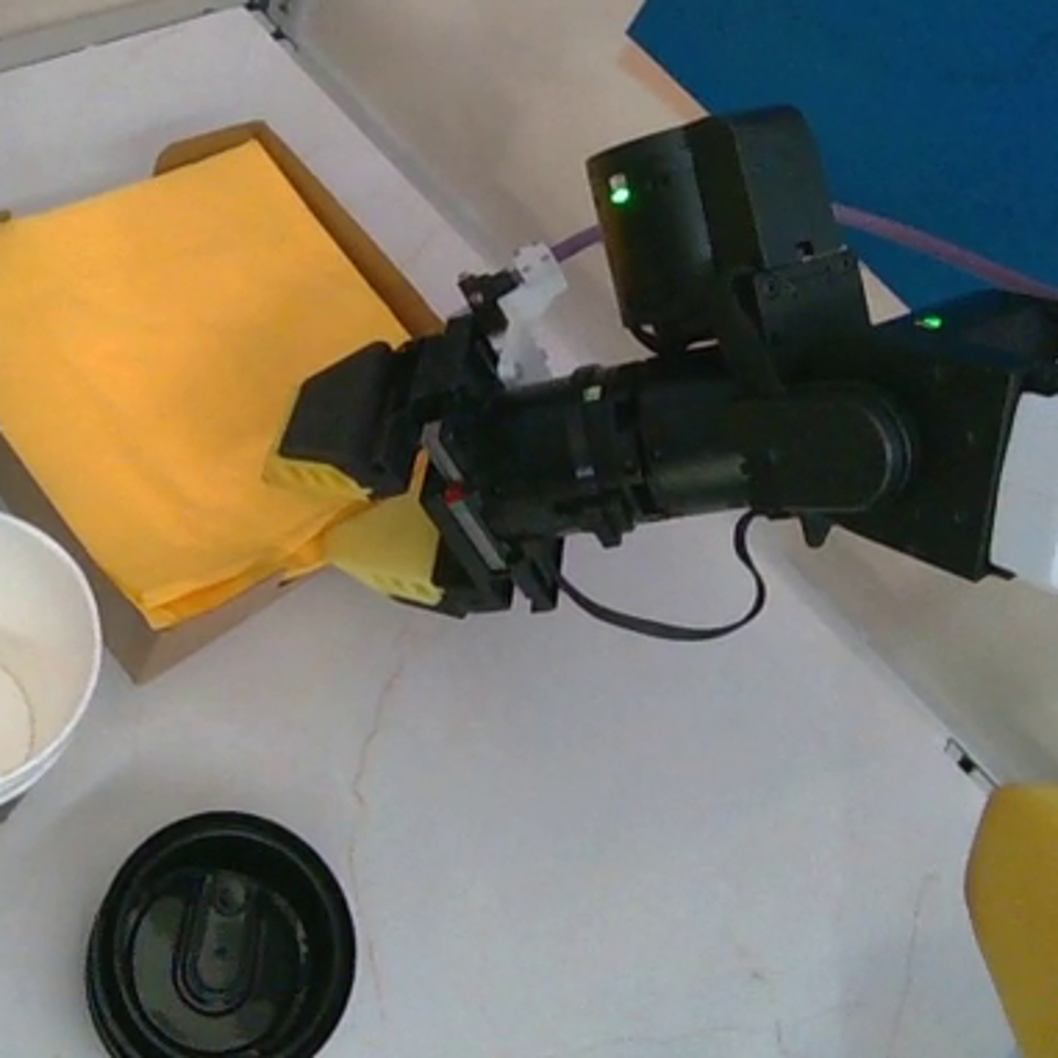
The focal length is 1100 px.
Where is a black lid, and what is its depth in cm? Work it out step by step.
Location: (220, 948)
Opposite edges: (104, 902), (338, 1019)
Apparent size = sqrt((338 - 104)^2 + (1019 - 902)^2) = 262 px
Actual size: about 8.8 cm
Depth = focal length * actual size / apparent size = 1100 * 8.8 / 262 = 36.9 cm
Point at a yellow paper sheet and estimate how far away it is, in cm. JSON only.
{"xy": [140, 329], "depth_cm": 49.4}
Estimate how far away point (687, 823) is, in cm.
50.3
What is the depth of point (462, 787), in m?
0.47
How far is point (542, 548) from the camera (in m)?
0.41
